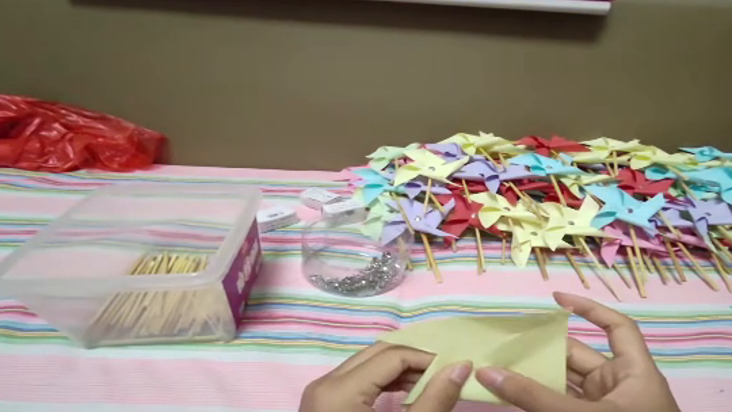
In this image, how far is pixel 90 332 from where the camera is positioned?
1.348 feet

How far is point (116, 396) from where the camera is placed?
343 millimetres

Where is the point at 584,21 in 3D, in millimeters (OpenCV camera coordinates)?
(315, -338, 646)

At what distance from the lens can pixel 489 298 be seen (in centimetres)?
44.9

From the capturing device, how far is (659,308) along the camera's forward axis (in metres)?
0.418

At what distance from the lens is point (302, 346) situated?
37.9 cm

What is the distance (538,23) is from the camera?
67.2 cm

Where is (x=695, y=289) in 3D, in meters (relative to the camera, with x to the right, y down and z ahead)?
(0.385, 0.129, 0.446)

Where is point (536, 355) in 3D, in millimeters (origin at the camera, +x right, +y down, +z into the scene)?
(95, 111, 217)

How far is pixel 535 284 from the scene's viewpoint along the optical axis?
466 millimetres

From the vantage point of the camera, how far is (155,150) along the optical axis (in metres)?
0.824

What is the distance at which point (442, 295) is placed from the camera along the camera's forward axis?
460 millimetres
